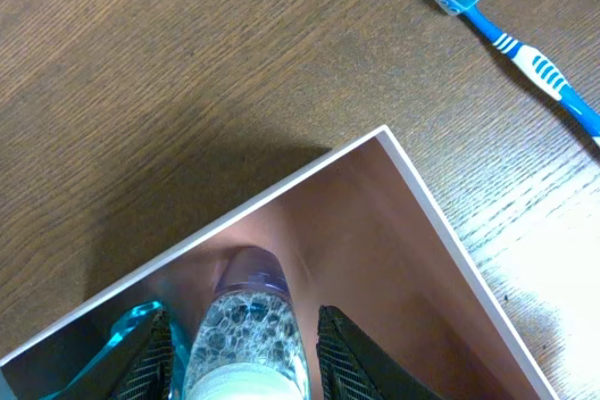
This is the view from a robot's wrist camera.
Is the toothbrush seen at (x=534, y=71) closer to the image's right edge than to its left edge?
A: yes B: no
A: yes
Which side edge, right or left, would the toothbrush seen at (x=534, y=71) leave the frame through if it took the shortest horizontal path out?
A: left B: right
B: right
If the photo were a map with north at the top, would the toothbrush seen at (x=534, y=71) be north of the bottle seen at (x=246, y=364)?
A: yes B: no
A: yes
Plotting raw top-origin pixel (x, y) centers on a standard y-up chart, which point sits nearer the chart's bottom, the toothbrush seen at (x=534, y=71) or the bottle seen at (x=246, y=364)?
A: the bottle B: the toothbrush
B: the toothbrush
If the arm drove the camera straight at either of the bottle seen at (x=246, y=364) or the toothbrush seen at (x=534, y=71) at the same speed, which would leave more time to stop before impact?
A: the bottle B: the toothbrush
B: the toothbrush
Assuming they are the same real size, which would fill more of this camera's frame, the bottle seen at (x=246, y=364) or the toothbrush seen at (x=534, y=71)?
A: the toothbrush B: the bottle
B: the bottle
